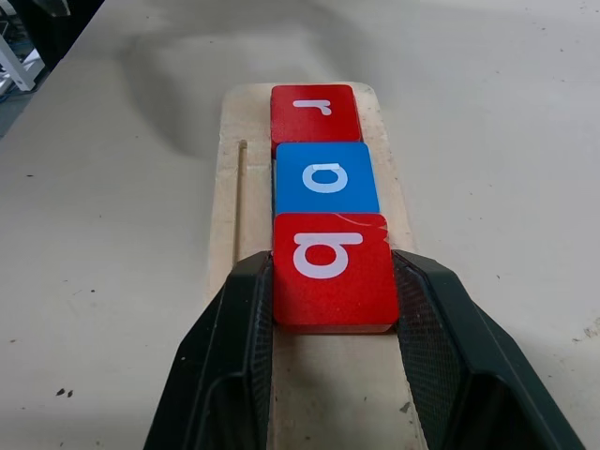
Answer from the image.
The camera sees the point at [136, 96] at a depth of 154 mm.
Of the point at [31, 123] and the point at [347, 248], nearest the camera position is the point at [347, 248].
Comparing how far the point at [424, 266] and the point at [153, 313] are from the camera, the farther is the point at [153, 313].
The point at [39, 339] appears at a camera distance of 100 mm.
